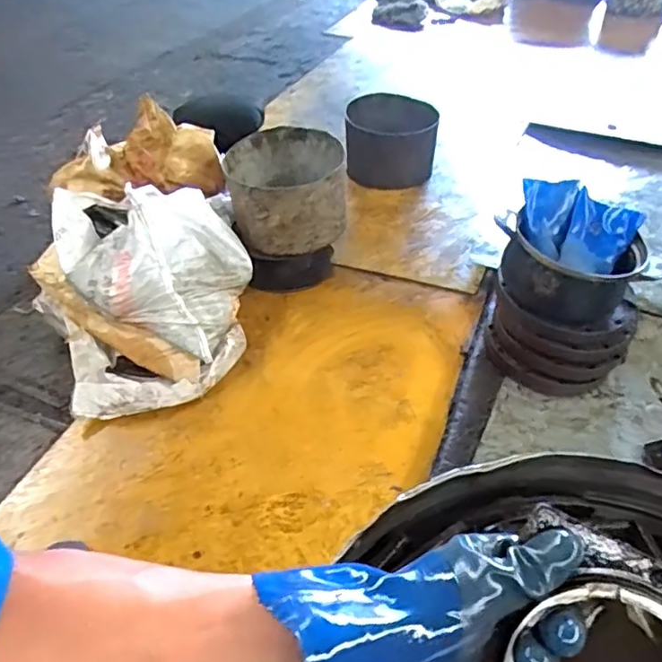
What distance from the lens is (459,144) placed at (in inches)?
79.40

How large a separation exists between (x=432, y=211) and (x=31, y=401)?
112.8cm

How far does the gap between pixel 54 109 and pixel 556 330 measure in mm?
1873

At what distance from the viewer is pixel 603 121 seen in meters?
1.974

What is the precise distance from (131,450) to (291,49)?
2.025 meters

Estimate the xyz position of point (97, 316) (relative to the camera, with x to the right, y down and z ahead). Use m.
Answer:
(-0.469, -0.029, 1.174)

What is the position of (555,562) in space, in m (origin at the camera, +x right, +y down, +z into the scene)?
(0.132, 0.137, 0.350)

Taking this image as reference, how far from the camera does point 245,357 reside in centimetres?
128.1

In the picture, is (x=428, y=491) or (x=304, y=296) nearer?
(x=428, y=491)

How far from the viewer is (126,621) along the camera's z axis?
0.321 meters

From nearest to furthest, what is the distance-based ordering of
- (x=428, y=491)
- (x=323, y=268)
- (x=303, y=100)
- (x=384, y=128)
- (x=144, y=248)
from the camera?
(x=428, y=491) → (x=144, y=248) → (x=323, y=268) → (x=384, y=128) → (x=303, y=100)

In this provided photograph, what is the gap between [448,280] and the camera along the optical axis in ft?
4.850

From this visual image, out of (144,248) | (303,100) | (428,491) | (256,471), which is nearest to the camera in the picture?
(428,491)

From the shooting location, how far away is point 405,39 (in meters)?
2.627

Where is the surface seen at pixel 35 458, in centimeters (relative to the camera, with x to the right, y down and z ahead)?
(-55.2, 23.9, 108.4)

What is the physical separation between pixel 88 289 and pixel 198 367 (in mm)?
266

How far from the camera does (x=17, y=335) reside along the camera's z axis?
4.255ft

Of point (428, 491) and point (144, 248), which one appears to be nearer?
point (428, 491)

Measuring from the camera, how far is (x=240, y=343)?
50.81 inches

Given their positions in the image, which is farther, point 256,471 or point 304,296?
point 304,296

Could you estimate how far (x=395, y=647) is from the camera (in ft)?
1.071

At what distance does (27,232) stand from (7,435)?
26.73 inches

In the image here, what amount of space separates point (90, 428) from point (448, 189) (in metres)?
1.193
